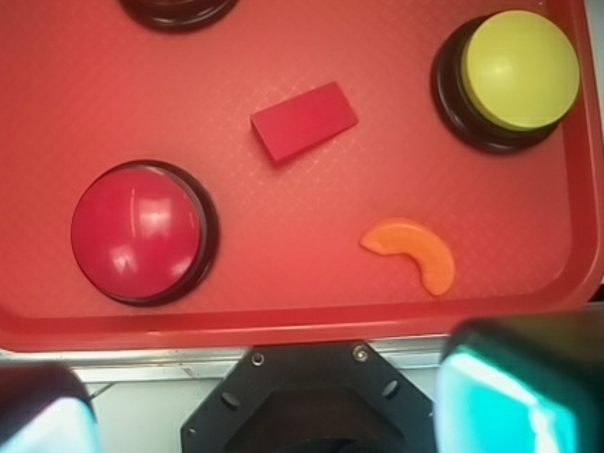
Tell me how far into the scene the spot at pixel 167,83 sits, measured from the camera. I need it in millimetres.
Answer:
294 millimetres
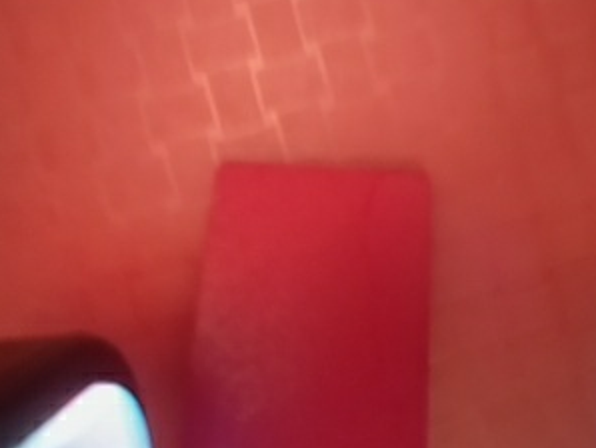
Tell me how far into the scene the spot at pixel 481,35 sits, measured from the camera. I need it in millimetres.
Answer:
94 millimetres
